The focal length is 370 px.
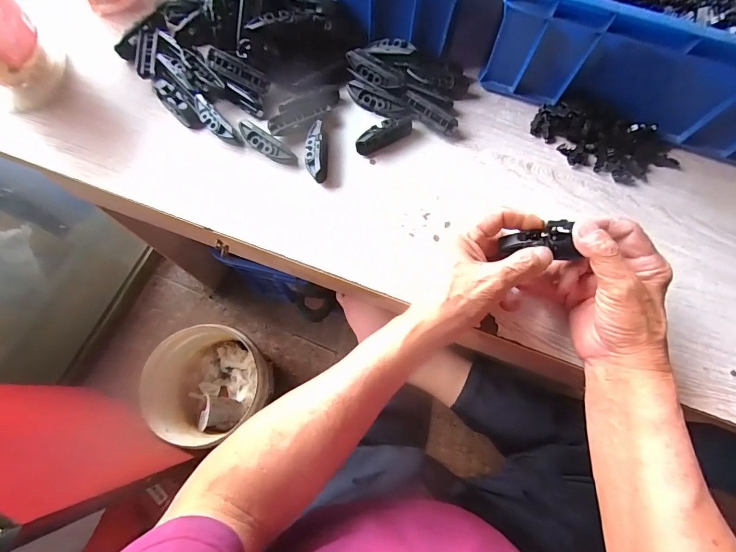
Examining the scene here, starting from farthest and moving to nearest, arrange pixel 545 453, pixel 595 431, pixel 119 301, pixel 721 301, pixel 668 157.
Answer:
1. pixel 119 301
2. pixel 545 453
3. pixel 668 157
4. pixel 721 301
5. pixel 595 431

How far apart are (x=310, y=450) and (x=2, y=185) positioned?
972 millimetres

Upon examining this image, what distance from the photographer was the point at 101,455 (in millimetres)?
683

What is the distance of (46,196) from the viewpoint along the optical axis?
931mm

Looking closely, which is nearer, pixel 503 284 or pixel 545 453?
pixel 503 284

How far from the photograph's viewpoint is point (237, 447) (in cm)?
29.6

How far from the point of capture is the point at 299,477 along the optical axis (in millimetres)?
296

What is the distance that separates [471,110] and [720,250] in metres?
0.30

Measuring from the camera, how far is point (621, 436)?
0.29m

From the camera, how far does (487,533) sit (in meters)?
0.32

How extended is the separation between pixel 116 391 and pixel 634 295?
1.22 m

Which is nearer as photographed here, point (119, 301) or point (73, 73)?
point (73, 73)

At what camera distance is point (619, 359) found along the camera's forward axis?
0.29 m

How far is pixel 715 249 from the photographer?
1.303 feet

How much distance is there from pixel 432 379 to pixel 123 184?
449mm

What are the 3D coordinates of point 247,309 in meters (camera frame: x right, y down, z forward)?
(-0.363, 0.099, 1.126)

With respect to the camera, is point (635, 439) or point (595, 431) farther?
point (595, 431)

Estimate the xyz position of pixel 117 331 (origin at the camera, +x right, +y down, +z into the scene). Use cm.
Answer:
(-73.8, 16.3, 110.6)

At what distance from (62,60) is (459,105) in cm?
46.9

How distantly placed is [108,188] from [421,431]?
51.8cm

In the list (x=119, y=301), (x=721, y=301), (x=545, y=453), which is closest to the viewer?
(x=721, y=301)

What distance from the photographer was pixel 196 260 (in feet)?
2.95

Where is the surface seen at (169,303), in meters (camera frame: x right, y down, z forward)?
(-0.604, 0.083, 1.140)
